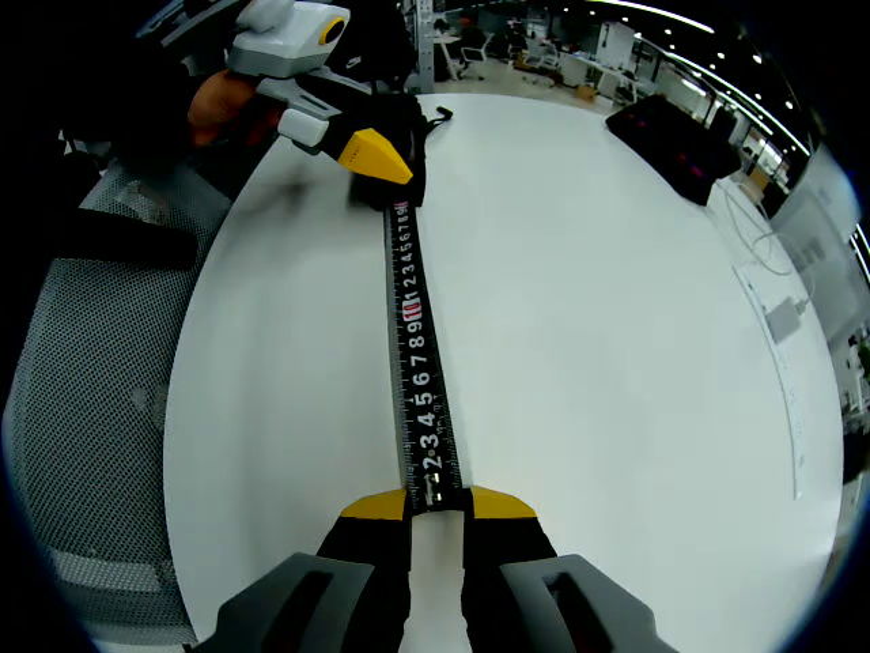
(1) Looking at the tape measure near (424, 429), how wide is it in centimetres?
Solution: around 2.1 cm
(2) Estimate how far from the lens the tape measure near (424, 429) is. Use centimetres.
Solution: around 11.6 cm
